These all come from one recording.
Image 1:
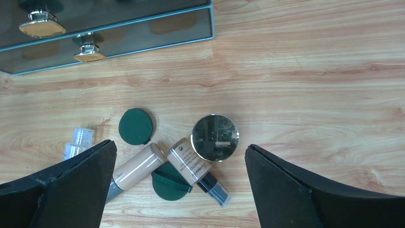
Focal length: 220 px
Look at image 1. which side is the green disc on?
left
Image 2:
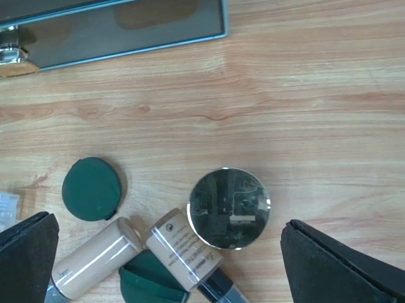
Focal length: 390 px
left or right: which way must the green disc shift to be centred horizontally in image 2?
right
